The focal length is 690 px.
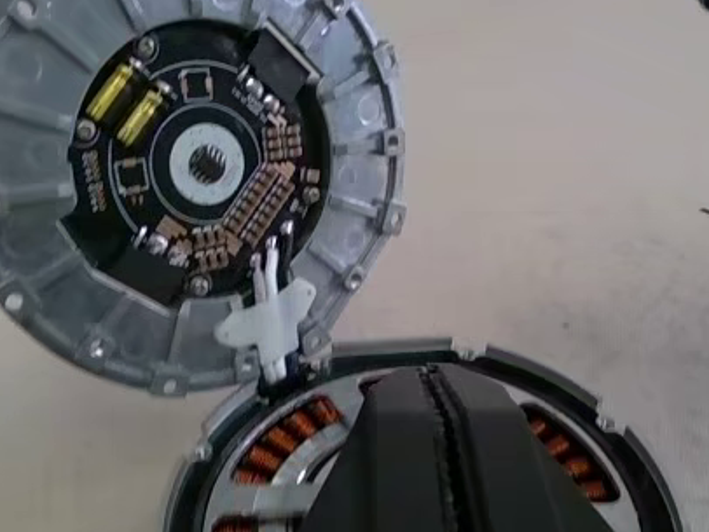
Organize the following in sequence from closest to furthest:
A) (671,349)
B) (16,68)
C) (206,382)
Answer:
1. (16,68)
2. (206,382)
3. (671,349)

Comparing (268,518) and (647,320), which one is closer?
(268,518)

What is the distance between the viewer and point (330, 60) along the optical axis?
0.144 meters

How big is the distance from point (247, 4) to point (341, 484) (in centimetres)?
9.7

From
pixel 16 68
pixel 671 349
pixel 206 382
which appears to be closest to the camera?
pixel 16 68

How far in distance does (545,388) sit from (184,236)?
81 mm

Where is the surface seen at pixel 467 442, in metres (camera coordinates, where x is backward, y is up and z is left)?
(-0.070, -0.018, -0.012)

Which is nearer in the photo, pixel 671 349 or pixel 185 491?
pixel 185 491

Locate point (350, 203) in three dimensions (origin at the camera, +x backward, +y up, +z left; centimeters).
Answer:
(-15.4, 1.3, 0.1)

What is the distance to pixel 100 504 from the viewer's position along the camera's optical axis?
0.149m

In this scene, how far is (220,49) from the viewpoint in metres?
0.136

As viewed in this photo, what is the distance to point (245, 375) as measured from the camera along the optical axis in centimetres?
14.4

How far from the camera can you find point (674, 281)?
0.660ft

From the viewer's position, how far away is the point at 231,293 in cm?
14.5

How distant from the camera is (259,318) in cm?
14.4

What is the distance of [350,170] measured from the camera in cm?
15.3

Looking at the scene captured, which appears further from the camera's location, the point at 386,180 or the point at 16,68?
the point at 386,180

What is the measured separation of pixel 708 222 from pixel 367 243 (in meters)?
0.130

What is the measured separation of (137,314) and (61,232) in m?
0.021

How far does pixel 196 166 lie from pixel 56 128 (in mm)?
27

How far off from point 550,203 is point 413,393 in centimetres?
16.5

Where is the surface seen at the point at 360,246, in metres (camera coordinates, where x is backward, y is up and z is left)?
(-0.157, 0.004, -0.001)

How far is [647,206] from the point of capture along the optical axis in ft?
0.762
